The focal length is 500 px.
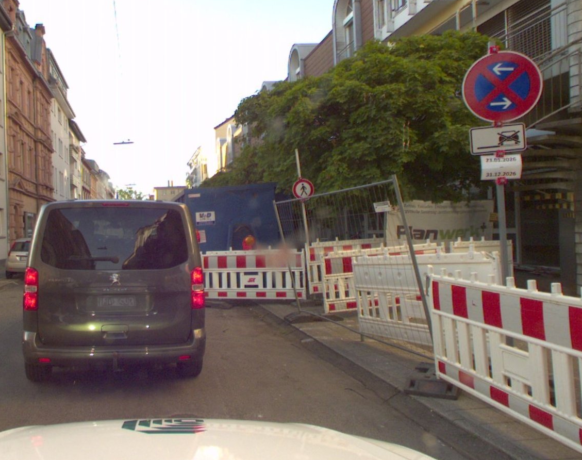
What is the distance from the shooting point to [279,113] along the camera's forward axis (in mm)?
10917

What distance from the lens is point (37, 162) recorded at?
30.1 metres

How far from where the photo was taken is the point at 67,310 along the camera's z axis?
4359 millimetres

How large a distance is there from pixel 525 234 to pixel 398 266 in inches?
447

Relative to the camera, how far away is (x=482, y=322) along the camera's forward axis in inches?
169

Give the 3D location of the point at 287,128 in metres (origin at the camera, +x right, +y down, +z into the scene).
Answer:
(-0.18, -2.10, 10.79)

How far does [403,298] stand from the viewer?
6.29m

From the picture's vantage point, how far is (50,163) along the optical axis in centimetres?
3383

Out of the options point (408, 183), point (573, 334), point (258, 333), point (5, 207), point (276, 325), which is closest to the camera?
point (573, 334)

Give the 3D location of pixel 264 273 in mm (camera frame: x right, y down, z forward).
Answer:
(-739, 1006, 11944)

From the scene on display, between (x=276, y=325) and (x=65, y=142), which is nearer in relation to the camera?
(x=276, y=325)

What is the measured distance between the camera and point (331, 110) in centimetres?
1065

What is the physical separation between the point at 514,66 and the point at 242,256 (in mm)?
6480

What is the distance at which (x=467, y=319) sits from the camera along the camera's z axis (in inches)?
177

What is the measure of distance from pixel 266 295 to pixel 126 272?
5.88 metres

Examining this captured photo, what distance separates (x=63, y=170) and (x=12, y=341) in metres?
39.4

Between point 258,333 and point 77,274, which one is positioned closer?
point 77,274

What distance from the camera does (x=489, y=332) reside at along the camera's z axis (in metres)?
4.25

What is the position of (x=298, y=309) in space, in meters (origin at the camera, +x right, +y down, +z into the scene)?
(0.03, 1.30, 8.61)

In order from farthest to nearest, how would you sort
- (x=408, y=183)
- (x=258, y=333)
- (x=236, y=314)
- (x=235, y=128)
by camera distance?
(x=235, y=128) → (x=408, y=183) → (x=236, y=314) → (x=258, y=333)

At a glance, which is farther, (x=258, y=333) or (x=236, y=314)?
(x=236, y=314)

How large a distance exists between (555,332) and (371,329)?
3.30 m

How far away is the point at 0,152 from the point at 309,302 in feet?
67.7
